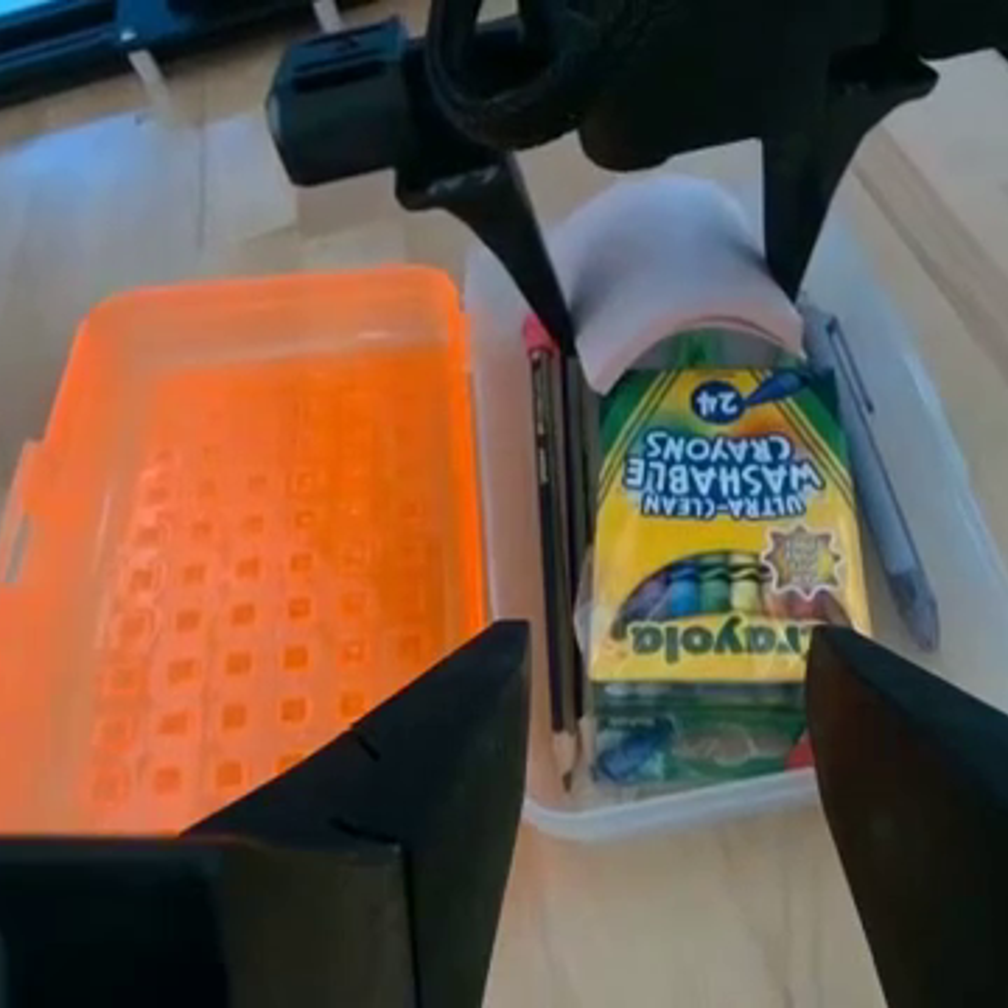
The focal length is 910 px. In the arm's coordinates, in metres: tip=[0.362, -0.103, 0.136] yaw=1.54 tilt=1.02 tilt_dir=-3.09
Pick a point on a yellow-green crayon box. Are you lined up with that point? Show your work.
Yellow-green crayon box: at (729, 547)
Spot straight below the gripper: (715, 945)
Error right in the image ≈ 0.012 m
Error up in the image ≈ 0.088 m
Image right, in the arm's axes = (cos(yaw), sin(yaw)) = (cos(1.54), sin(1.54)) = (0.031, 1.000)
Image up, in the arm's axes = (-sin(yaw), cos(yaw)) = (-1.000, 0.031)
Move = error right × image right + error up × image up = 0.012 × (0.031, 1.000) + 0.088 × (-1.000, 0.031) = (-0.088, 0.015) m
Target = tip + move = (0.362, -0.103) + (-0.088, 0.015) = (0.274, -0.088) m
Distance to move = √((-0.088)² + 0.015²) = 0.089 m
Lined up (within 0.02 m)? 0.089 ≥ 0.02, so no
